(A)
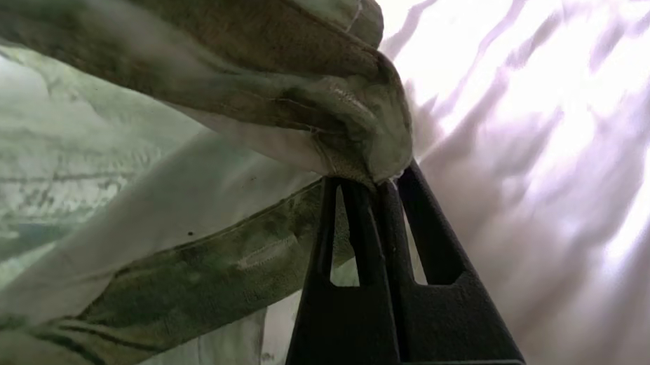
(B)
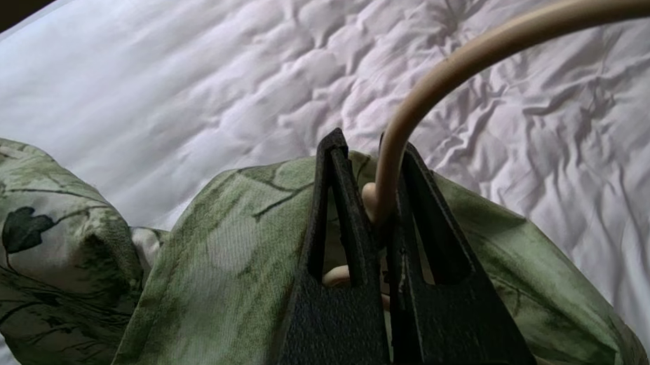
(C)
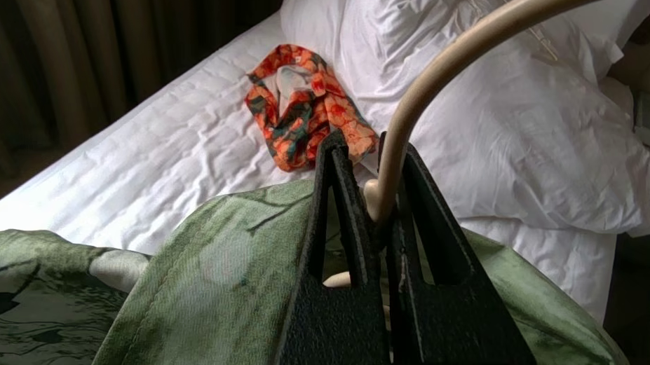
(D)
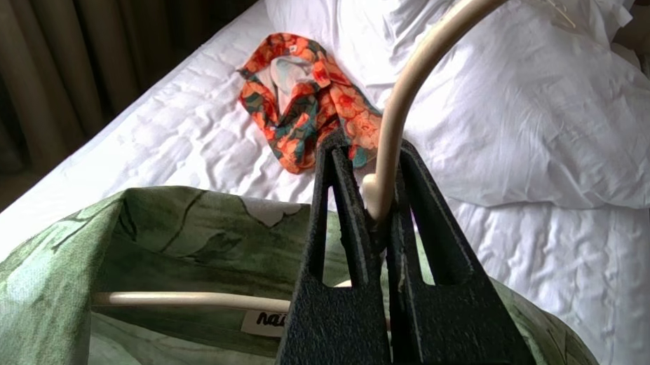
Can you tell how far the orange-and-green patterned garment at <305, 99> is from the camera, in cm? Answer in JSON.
{"estimate_cm": 94.6}
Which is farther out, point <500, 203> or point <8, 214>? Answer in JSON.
{"estimate": "point <500, 203>"}
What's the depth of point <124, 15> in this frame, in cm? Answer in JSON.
{"estimate_cm": 165.2}
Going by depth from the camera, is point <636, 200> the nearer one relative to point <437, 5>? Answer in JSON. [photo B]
{"estimate": true}
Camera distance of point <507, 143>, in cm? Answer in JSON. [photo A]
{"estimate_cm": 28.8}
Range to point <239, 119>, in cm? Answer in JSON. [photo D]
{"estimate_cm": 104.2}
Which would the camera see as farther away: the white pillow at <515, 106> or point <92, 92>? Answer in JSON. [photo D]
{"estimate": "point <92, 92>"}
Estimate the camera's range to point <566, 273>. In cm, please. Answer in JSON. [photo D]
{"estimate_cm": 88.1}
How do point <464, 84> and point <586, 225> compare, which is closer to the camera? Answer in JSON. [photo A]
{"estimate": "point <586, 225>"}
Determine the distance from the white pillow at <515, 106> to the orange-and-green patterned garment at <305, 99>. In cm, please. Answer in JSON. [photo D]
{"estimate_cm": 42.3}
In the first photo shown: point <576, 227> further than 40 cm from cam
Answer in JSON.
{"estimate": false}
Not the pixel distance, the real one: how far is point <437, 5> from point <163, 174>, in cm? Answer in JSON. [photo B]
{"estimate_cm": 47.3}
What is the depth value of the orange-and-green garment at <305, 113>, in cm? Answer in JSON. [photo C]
{"estimate_cm": 105.5}
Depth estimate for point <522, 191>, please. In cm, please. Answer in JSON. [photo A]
{"estimate_cm": 28.1}
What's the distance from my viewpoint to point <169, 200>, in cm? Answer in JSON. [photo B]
{"estimate_cm": 54.9}
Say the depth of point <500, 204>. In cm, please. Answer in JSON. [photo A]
{"estimate_cm": 28.5}
